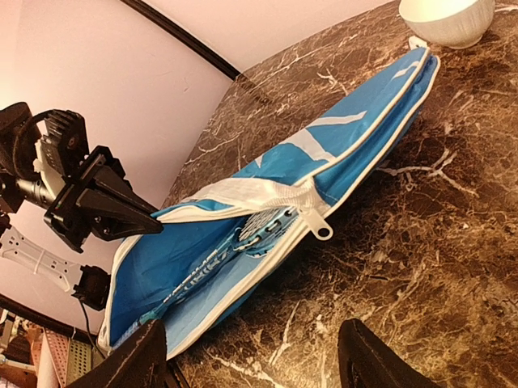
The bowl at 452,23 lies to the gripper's right.
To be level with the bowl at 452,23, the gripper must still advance 18 centimetres.
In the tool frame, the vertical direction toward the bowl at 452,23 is up.
